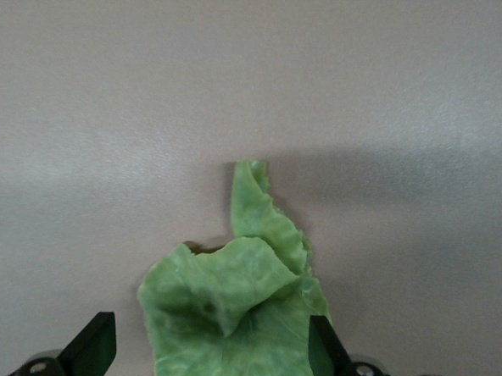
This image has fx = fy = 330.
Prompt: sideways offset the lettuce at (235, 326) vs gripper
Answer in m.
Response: 0.011 meters right.

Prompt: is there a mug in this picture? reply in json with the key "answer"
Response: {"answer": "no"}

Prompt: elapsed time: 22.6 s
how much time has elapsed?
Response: 22.6 seconds

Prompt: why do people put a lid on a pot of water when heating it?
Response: a lid keeps the heat in so the water boils faster.

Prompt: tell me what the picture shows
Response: a crumpled green leaf that looks like lettuce lies on a plain greyish surface, with two black gripper fingers at the bottom edge.

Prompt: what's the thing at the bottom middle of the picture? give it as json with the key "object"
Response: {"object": "green lettuce-like leaf"}

